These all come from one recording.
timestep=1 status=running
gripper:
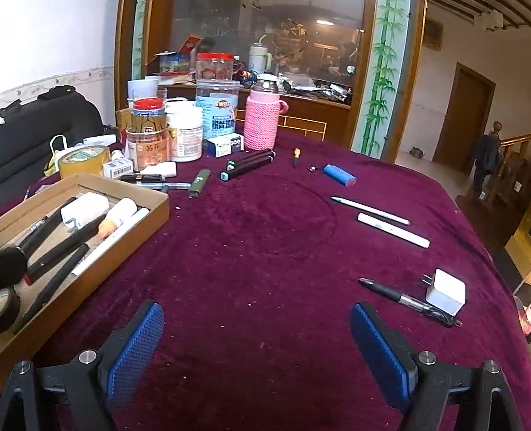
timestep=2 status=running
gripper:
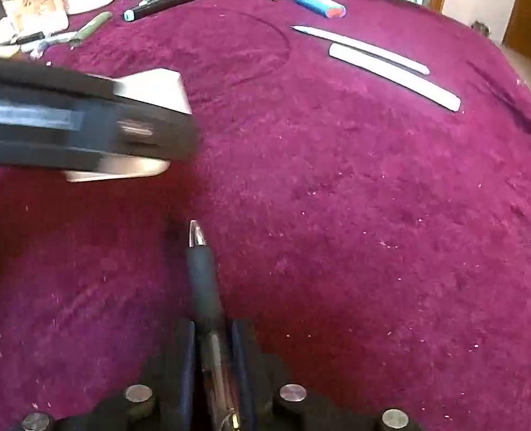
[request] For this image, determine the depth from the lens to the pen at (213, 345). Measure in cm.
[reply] About 10.7 centimetres.
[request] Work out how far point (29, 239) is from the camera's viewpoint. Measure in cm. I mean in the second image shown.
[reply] About 14.3 centimetres.
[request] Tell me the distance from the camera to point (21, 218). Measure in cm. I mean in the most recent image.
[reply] About 15.0 centimetres.
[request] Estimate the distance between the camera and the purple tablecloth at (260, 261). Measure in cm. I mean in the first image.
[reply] About 28.8 centimetres.
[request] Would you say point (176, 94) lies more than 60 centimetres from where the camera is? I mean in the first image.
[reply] Yes.
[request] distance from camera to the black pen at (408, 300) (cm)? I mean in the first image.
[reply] About 24.7 centimetres.
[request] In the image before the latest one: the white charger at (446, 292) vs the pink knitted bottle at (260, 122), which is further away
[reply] The pink knitted bottle.
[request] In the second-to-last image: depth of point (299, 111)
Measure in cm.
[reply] About 119.9 centimetres.
